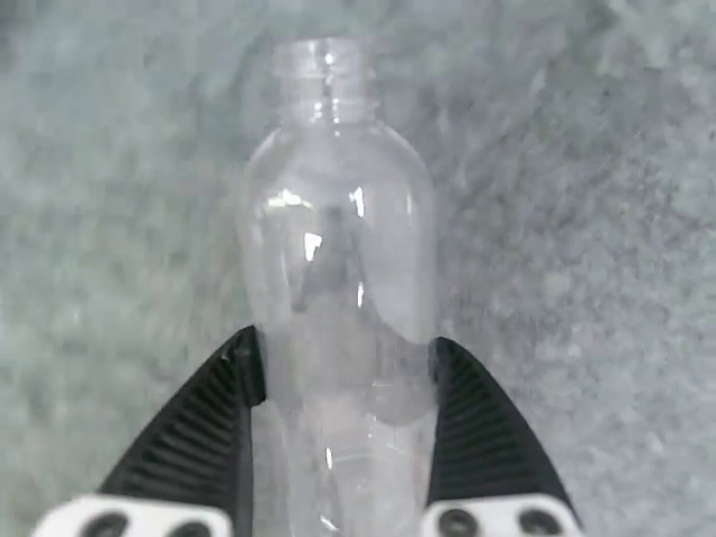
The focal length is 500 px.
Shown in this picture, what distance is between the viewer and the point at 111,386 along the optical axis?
0.165 meters

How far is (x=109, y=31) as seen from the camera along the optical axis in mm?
139

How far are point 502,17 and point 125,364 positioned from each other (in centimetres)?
15.7

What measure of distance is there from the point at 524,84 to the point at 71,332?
15.9 cm

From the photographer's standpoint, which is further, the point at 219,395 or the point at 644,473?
the point at 644,473

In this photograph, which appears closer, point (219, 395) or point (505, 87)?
point (219, 395)

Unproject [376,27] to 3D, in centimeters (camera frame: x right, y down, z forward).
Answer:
(0.2, -6.9, 14.3)

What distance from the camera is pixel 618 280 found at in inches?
6.64

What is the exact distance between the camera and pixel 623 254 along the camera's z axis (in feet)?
0.546

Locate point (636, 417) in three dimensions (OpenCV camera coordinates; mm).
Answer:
(96, 53, 183)

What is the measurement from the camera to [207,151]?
0.149 meters

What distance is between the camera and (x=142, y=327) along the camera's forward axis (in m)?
0.161

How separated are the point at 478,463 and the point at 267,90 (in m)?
0.114

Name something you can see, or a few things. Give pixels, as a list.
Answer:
- uncapped clear bottle [337, 224]

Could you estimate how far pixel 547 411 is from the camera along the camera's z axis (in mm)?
179

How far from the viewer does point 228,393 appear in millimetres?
106

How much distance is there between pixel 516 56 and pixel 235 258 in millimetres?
104
